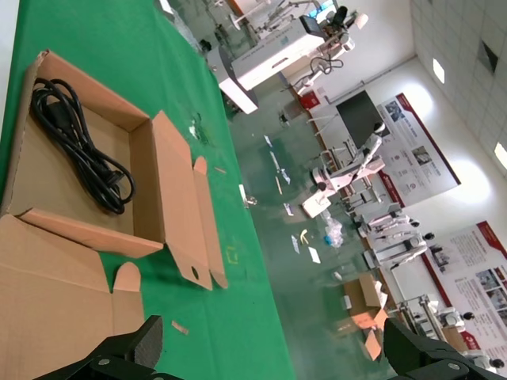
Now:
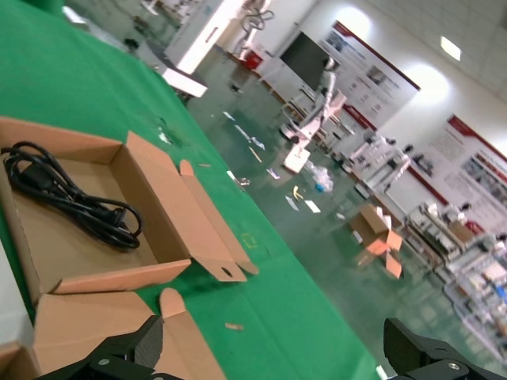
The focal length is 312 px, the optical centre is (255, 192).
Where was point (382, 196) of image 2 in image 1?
[386, 272]
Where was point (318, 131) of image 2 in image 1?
[347, 187]
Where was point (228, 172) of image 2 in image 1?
[240, 185]
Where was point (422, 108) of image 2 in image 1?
[456, 202]
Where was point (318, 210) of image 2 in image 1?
[318, 261]
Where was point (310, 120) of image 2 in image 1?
[343, 174]
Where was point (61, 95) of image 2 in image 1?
[116, 58]
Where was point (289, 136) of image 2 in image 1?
[317, 181]
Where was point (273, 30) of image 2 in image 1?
[338, 79]
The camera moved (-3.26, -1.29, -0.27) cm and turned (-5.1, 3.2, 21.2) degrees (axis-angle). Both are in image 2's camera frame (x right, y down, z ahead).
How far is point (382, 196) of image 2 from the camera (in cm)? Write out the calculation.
Match in image 1: (386, 272)
Lens distortion: small
Corrected for the turn = (386, 272) rotated by (5.1, -3.2, -21.2) degrees = (379, 195)
Disparity in x = 379 − 382 = -3 px, too small to triangulate
Estimated depth ≈ 634.9 cm
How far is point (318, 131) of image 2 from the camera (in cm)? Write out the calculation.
Match in image 1: (347, 187)
Lens distortion: small
Corrected for the turn = (347, 187) rotated by (5.1, -3.2, -21.2) degrees = (317, 130)
Disparity in x = 317 − 318 = -1 px, too small to triangulate
Estimated depth ≈ 685.6 cm
